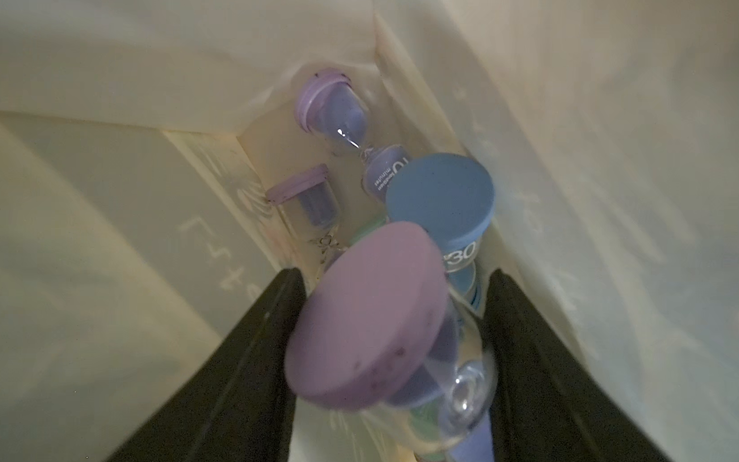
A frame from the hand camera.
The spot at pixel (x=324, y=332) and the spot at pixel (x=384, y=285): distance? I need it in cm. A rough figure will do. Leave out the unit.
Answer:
2
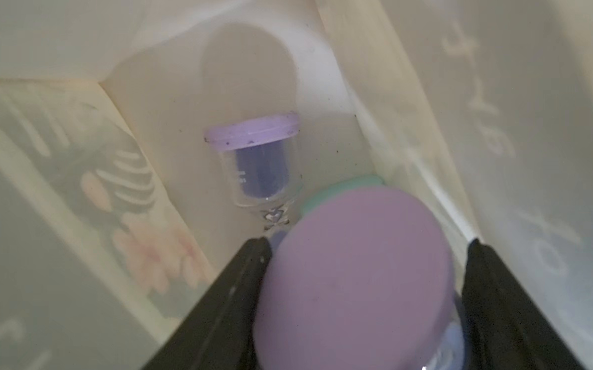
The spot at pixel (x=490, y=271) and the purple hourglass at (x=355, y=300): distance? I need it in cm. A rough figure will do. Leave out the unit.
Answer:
3
